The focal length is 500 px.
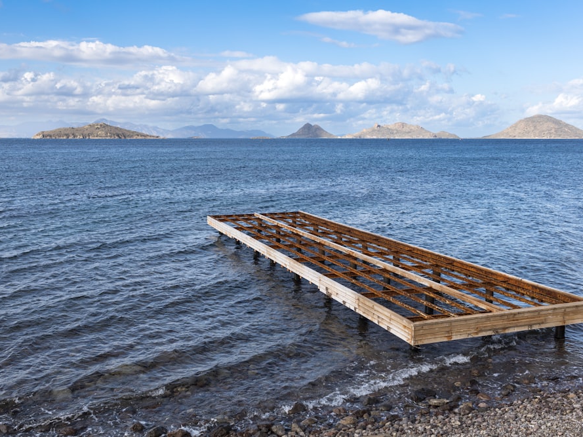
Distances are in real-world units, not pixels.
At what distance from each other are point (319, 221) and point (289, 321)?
11.8m

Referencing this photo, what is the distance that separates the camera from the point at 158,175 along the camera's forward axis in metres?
65.2

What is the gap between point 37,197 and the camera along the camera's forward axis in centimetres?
4232

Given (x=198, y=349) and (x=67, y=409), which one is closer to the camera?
(x=67, y=409)

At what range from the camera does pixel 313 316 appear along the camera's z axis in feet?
55.1

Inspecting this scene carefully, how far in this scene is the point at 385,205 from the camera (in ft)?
134

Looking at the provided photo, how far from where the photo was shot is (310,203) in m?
42.2

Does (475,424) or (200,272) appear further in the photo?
(200,272)

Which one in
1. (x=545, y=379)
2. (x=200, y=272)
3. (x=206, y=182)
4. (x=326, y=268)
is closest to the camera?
(x=545, y=379)

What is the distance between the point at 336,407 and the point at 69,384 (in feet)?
21.3

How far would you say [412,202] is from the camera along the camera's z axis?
43112 mm

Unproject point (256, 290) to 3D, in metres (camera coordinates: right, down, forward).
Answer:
(-1.36, 2.82, 19.60)

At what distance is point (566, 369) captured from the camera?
41.7 feet

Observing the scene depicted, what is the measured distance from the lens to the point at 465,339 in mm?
14542

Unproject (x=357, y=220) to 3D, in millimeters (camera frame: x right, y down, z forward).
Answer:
(4527, 136, 34029)

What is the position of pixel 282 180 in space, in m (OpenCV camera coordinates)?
(-1.04, -4.71, 61.95)

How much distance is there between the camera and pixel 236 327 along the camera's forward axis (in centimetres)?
1583

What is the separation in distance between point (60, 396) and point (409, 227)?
24.0 m

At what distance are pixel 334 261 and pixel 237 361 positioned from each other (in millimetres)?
7345

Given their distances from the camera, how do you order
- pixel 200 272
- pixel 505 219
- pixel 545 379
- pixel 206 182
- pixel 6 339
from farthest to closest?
pixel 206 182 > pixel 505 219 > pixel 200 272 > pixel 6 339 > pixel 545 379

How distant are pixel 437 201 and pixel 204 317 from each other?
31502 millimetres

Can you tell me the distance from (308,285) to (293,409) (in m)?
9.24

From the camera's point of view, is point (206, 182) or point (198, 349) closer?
point (198, 349)
